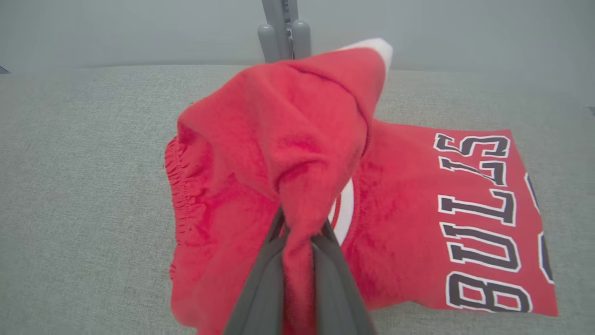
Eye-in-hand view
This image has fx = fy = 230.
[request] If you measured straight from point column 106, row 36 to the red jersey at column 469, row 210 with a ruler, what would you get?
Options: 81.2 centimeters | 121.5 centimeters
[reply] 81.2 centimeters
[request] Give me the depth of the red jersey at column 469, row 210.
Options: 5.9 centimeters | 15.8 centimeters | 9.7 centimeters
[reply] 15.8 centimeters
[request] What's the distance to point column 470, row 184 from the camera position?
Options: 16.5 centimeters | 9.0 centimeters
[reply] 16.5 centimeters
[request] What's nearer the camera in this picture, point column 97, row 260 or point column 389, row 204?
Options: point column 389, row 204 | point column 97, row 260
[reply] point column 389, row 204
